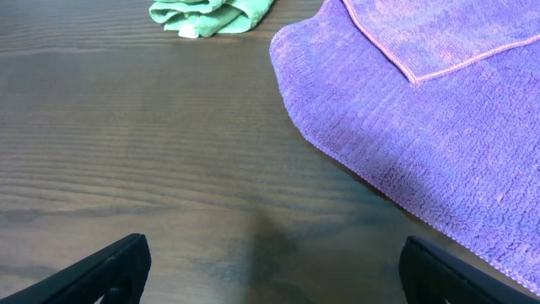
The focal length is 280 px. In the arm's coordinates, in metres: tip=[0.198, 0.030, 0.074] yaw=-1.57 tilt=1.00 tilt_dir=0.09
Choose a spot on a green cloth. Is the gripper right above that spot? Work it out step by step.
Green cloth: at (203, 18)
Where the gripper would land: (288, 278)
Offset right in the image ≈ -0.080 m
Offset up in the image ≈ 0.245 m
Image right, in the arm's axes = (cos(yaw), sin(yaw)) = (cos(-1.57), sin(-1.57)) = (0.001, -1.000)
Image up, in the arm's axes = (-sin(yaw), cos(yaw)) = (1.000, 0.001)
Move = offset right × image right + offset up × image up = -0.080 × (0.001, -1.000) + 0.245 × (1.000, 0.001) = (0.245, 0.080) m
Target = tip + move = (0.198, 0.030) + (0.245, 0.080) = (0.443, 0.110) m
Length of the move = √(0.245² + 0.080²) = 0.258 m
Lined up (within 0.02 m)? 0.258 ≥ 0.02, so no
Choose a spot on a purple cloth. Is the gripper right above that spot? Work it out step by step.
Purple cloth: at (435, 139)
Where the gripper would land: (288, 278)
Offset right in the image ≈ 0.110 m
Offset up in the image ≈ 0.091 m
Image right, in the arm's axes = (cos(yaw), sin(yaw)) = (cos(-1.57), sin(-1.57)) = (0.001, -1.000)
Image up, in the arm's axes = (-sin(yaw), cos(yaw)) = (1.000, 0.001)
Move = offset right × image right + offset up × image up = 0.110 × (0.001, -1.000) + 0.091 × (1.000, 0.001) = (0.091, -0.110) m
Target = tip + move = (0.198, 0.030) + (0.091, -0.110) = (0.289, -0.080) m
Length of the move = √(0.091² + (-0.110)²) = 0.143 m
Lined up (within 0.02 m)? 0.143 ≥ 0.02, so no
